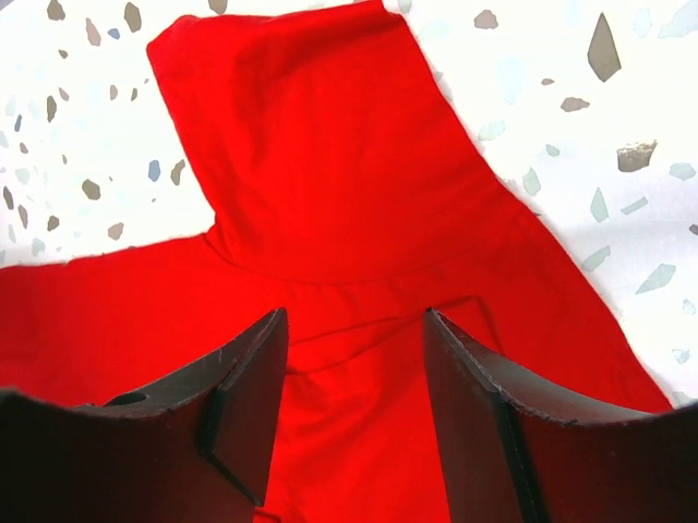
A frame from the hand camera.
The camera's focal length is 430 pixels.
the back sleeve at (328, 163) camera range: 24.0 centimetres
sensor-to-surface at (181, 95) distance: 26.8 centimetres
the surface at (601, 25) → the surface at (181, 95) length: 23.2 centimetres
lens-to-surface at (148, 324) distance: 33.0 centimetres
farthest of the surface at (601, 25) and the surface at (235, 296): the surface at (235, 296)
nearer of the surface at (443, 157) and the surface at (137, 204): the surface at (443, 157)
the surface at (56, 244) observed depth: 36.0 centimetres
